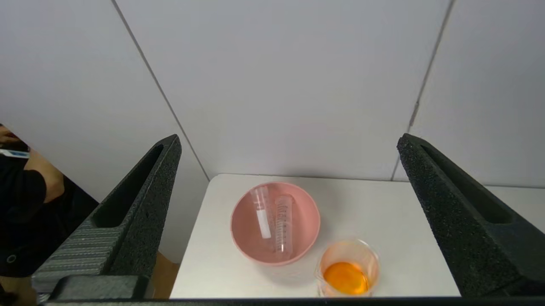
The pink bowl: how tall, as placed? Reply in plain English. It's 2.7 inches tall.
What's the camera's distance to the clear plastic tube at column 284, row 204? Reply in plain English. Approximately 19.3 inches.
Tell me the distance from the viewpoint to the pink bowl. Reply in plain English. Roughly 19.3 inches.
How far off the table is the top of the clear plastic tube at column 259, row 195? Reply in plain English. Its top is 2.8 inches up.
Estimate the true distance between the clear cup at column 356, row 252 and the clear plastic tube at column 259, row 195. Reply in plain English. Around 7.8 inches, point to point.
